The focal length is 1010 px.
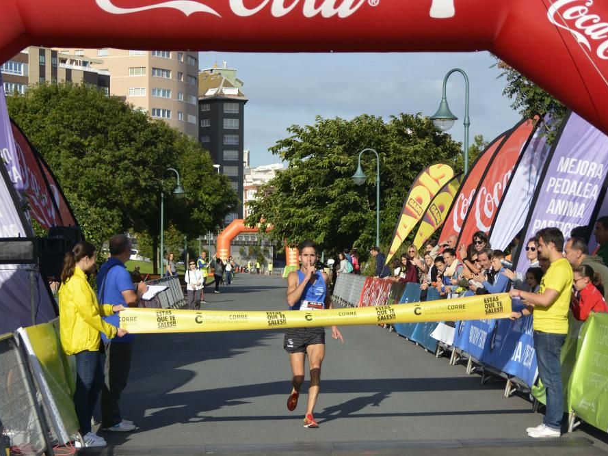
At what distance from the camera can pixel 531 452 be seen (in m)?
8.21

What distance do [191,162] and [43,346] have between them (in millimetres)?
66636

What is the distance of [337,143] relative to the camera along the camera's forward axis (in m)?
54.5

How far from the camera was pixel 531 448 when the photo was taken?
8.38 meters

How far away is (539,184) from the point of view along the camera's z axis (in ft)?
52.1

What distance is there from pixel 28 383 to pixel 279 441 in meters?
2.32

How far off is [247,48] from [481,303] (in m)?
3.36

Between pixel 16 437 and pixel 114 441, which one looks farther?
pixel 114 441

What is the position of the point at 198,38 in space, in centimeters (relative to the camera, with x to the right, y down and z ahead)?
(-102, -183, 971)

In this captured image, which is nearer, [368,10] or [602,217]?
[368,10]

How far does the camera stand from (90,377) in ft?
28.6

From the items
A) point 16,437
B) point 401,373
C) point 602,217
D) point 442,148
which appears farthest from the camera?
point 442,148

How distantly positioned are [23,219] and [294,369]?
553cm

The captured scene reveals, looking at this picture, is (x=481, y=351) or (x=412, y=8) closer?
(x=412, y=8)

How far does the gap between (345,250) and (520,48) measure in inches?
1501

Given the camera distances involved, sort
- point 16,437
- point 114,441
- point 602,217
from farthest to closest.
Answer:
point 602,217, point 114,441, point 16,437

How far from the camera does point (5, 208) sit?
13.5 metres

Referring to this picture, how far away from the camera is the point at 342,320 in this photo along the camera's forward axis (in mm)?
9249

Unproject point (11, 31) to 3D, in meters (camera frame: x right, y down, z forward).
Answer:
(-2.72, -1.84, 9.41)

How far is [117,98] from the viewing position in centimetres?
5519

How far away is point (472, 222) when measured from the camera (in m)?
21.5

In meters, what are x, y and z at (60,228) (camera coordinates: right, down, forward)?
(-2.88, 0.00, 11.92)

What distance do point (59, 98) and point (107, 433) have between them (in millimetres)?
47489
